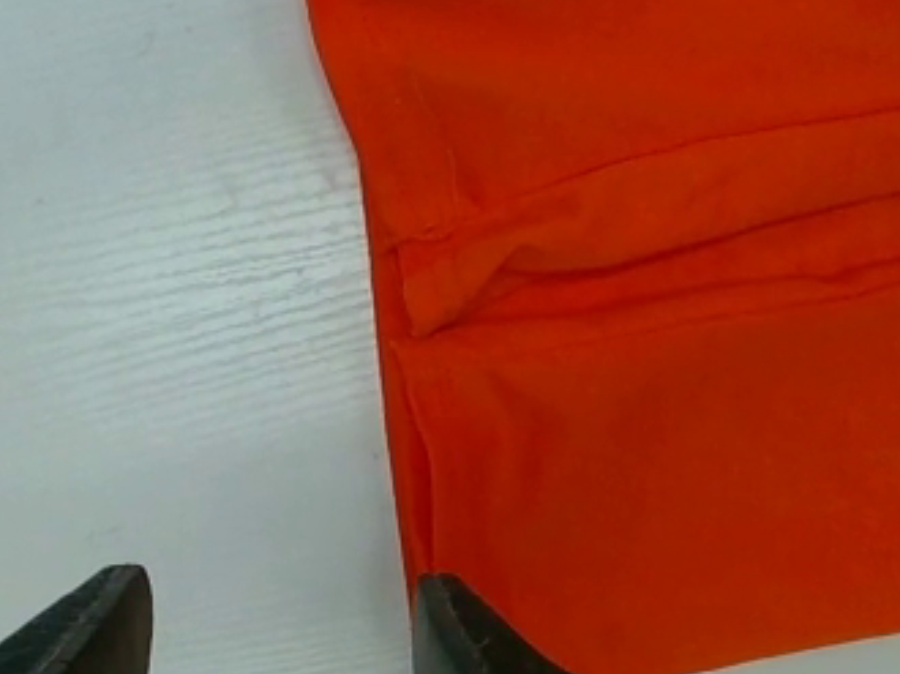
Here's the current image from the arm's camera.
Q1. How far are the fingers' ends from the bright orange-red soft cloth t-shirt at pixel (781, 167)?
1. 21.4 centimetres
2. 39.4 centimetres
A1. 1. 21.4 centimetres

